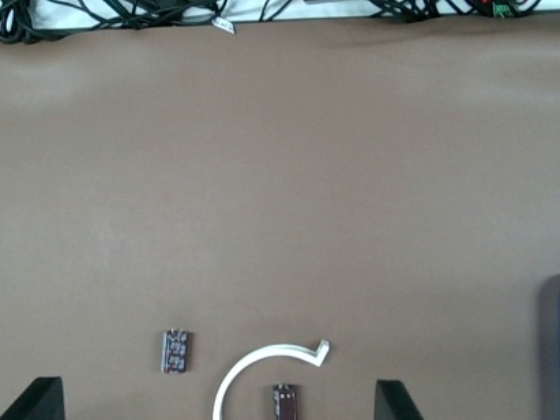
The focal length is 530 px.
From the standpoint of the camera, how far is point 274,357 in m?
0.63

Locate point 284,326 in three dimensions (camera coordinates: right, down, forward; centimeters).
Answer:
(0.4, 14.0, 63.7)

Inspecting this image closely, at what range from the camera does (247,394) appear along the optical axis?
2.061 ft

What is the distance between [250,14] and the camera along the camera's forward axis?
2.242ft

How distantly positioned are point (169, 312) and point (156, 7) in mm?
384

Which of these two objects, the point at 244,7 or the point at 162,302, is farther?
the point at 244,7

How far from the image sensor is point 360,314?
63.8 cm

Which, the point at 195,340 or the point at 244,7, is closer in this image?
the point at 195,340

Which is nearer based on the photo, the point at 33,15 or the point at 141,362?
the point at 141,362

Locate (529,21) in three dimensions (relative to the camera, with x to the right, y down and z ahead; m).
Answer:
(0.316, -0.240, 0.683)

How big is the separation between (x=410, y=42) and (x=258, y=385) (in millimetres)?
464

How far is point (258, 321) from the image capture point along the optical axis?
0.64 meters

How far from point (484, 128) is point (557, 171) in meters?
0.10

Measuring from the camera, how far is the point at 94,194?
65.4 centimetres

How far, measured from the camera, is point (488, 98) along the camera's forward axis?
2.192 ft

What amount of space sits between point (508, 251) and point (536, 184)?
0.09 metres

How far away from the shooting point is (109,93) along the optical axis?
66.8 cm

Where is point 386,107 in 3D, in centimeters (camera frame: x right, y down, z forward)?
(13.2, -12.8, 66.7)

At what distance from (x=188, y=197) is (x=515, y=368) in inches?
17.33

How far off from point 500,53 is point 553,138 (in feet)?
0.41

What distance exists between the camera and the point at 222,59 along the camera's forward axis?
2.208ft
